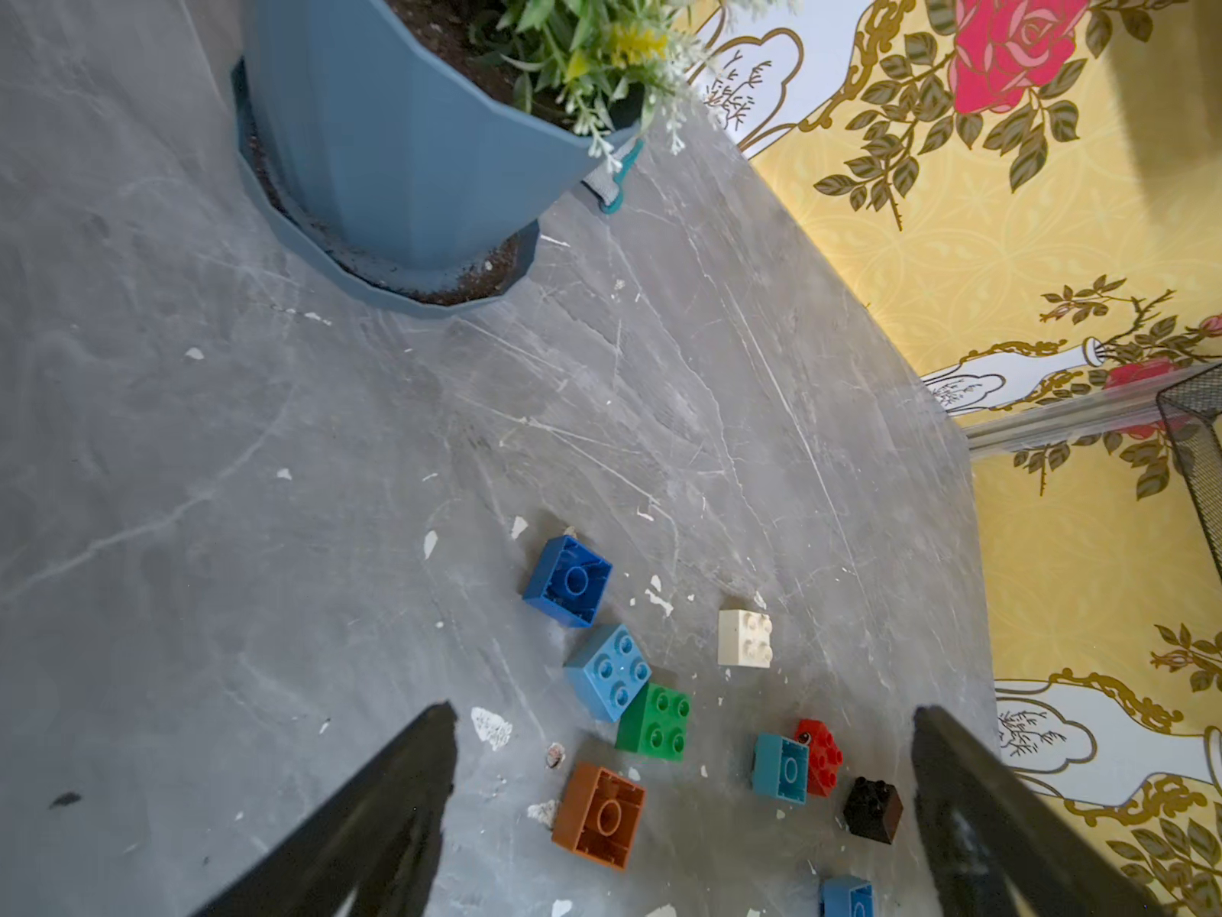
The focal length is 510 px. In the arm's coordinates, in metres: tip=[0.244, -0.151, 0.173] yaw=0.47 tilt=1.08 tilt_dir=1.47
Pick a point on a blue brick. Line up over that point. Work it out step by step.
Blue brick: at (608, 673)
Where the gripper would land: (387, 694)
Offset right in the image ≈ 0.093 m
Offset up in the image ≈ 0.006 m
Image right, in the arm's axes = (cos(yaw), sin(yaw)) = (cos(0.47), sin(0.47)) = (0.892, 0.453)
Image up, in the arm's axes = (-sin(yaw), cos(yaw)) = (-0.453, 0.892)
Move = offset right · image right + offset up · image up = 0.093 · (0.892, 0.453) + 0.006 · (-0.453, 0.892) = (0.080, 0.047) m
New position = tip + move = (0.244, -0.151) + (0.080, 0.047) = (0.324, -0.104) m
Length of the move = √(0.080² + 0.047²) = 0.093 m
Lined up before the move (within 0.02 m)? 0.093 ≥ 0.02, so no
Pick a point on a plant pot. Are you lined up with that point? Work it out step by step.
Plant pot: at (409, 170)
Where the gripper would land: (387, 694)
Offset right in the image ≈ -0.047 m (as if seen from straight overhead; perspective puts the point's pixel right of the landing spot)
Offset up in the image ≈ 0.157 m
Image right, in the arm's axes = (cos(yaw), sin(yaw)) = (cos(0.47), sin(0.47)) = (0.892, 0.453)
Image up, in the arm's axes = (-sin(yaw), cos(yaw)) = (-0.453, 0.892)
Move = offset right · image right + offset up · image up = -0.047 · (0.892, 0.453) + 0.157 · (-0.453, 0.892) = (-0.113, 0.119) m
New position = tip + move = (0.244, -0.151) + (-0.113, 0.119) = (0.131, -0.032) m
Length of the move = √((-0.113)² + 0.119²) = 0.164 m
Lined up (within 0.02 m)? 0.164 ≥ 0.02, so no
